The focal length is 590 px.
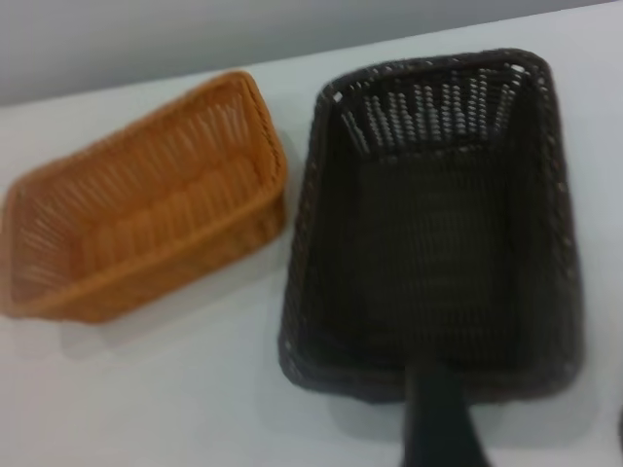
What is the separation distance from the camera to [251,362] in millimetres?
533

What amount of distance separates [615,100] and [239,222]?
37.1cm

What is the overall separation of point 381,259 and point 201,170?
10.05 inches

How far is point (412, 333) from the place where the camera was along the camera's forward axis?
49.2 cm

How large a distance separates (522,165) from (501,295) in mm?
114

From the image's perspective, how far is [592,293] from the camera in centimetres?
47.1

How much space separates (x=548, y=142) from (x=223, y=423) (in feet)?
1.142

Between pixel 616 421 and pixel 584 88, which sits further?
pixel 584 88

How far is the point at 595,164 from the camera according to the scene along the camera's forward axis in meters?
0.532

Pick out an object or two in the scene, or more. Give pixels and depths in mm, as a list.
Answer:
- black basket [438, 223]: 542 mm

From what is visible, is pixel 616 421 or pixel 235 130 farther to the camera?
pixel 235 130

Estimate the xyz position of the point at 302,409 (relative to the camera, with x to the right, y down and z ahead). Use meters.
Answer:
(-0.003, 0.142, 0.494)

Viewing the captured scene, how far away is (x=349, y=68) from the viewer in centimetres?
70.6

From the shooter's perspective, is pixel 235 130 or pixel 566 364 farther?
pixel 235 130

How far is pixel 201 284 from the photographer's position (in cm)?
59.7

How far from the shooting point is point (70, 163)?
0.621 metres

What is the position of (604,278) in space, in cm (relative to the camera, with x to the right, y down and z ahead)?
(23.7, 3.2, 47.4)

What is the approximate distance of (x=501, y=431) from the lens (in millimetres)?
437
